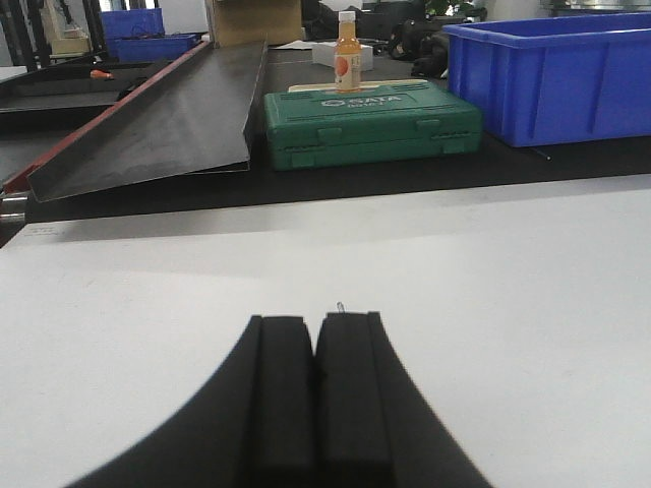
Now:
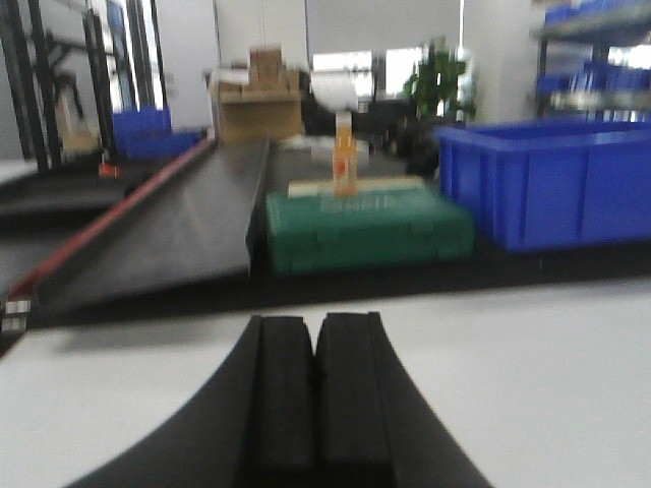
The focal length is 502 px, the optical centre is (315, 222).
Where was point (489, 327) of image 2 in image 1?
[492, 222]
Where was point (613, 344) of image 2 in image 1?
[617, 237]
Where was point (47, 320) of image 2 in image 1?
[45, 214]
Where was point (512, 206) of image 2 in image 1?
[523, 101]
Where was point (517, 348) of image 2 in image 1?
[519, 240]
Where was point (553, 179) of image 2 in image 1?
[569, 71]
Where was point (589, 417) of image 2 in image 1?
[589, 302]
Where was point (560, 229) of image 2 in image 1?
[572, 125]
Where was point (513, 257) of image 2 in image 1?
[520, 155]
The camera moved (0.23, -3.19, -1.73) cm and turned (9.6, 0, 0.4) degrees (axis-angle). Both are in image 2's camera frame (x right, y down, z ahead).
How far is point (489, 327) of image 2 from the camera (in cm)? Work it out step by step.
In image 1: (492, 222)
Lens distortion: small
Without the rotation = (492, 222) rotated by (-9.6, 0, -0.4) degrees = (495, 306)
Shift in y = 306 - 327 = -21 px
Pixels from centre = 306 - 222 = 84 px
Depth = (focal length × move down - pixels from centre × move ahead) / shift = (502 × (-3.19) - 84 × (-1.73)) / (-21) = (-1601.38 - (-145.32)) / (-21) = -1456.06 / (-21) = 69.3 cm
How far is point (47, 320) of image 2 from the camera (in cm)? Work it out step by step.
In image 1: (45, 214)
Lens distortion: small
Without the rotation = (45, 214) rotated by (-9.6, 0, -0.4) degrees = (42, 301)
Shift in y = 301 - 320 = -19 px
Pixels from centre = 301 - 222 = 79 px
Depth = (focal length × move down - pixels from centre × move ahead) / shift = (502 × (-3.19) - 79 × (-1.73)) / (-19) = (-1601.38 - (-136.67)) / (-19) = -1464.71 / (-19) = 77.1 cm
